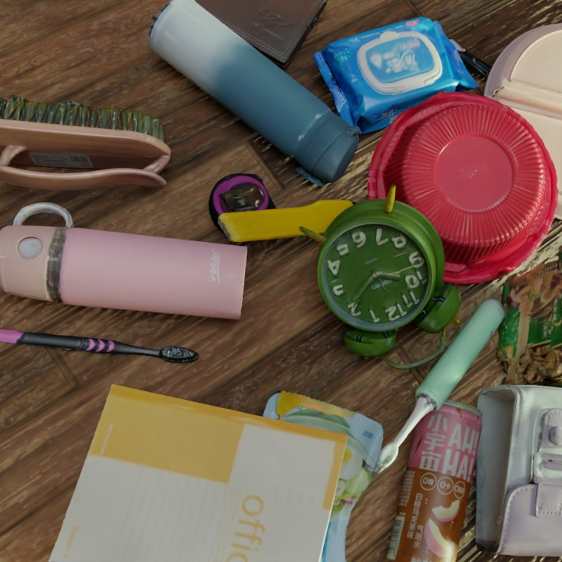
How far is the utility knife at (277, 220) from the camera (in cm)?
66.0
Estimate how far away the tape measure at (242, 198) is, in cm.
66.1
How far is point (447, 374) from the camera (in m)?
0.607
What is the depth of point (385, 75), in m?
0.709
